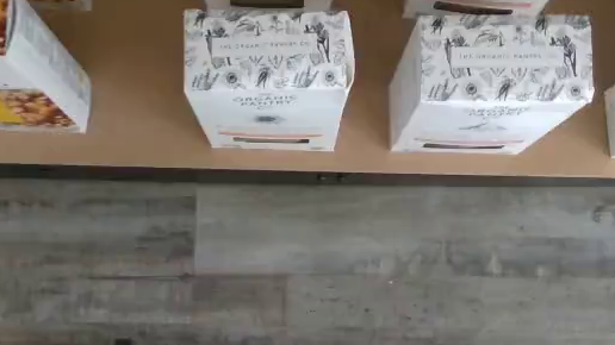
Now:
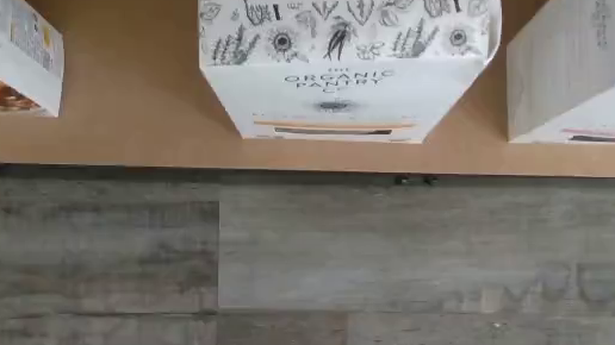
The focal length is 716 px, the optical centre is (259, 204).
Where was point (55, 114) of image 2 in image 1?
[83, 131]
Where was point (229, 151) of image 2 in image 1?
[203, 156]
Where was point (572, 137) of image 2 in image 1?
[423, 145]
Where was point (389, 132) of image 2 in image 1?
[308, 141]
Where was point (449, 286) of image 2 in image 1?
[358, 255]
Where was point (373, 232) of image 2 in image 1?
[305, 218]
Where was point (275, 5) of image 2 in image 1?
[228, 57]
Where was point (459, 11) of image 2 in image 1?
[329, 62]
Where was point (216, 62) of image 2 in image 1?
[194, 88]
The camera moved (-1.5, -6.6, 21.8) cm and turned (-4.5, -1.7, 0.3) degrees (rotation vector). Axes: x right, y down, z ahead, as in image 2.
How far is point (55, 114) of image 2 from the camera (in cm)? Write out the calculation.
Match in image 1: (83, 131)
Lens distortion: small
Without the rotation = (83, 131) rotated by (4.5, 1.7, -0.3) degrees = (103, 75)
Parallax in x = 103 − 55 = 48 px
Pixels from centre = 103 − 259 = -156 px
Depth = (focal length × move right − pixels from centre × move ahead) ÷ parallax = (716 × (-1.5) − (-156) × 21.8) ÷ 48 = (-1074 − (-3400.8)) ÷ 48 = 2326.8 ÷ 48 = 48.5 cm
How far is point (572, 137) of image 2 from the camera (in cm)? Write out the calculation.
Match in image 1: (423, 145)
Lens distortion: small
Without the rotation = (423, 145) rotated by (4.5, 1.7, -0.3) degrees = (447, 86)
Parallax in x = 447 − 572 = -125 px
Pixels from centre = 447 − 259 = 188 px
Depth = (focal length × move right − pixels from centre × move ahead) ÷ parallax = (716 × (-1.5) − 188 × 21.8) ÷ (-125) = (-1074 − 4098.4) ÷ (-125) = -5172.4 ÷ (-125) = 41.4 cm
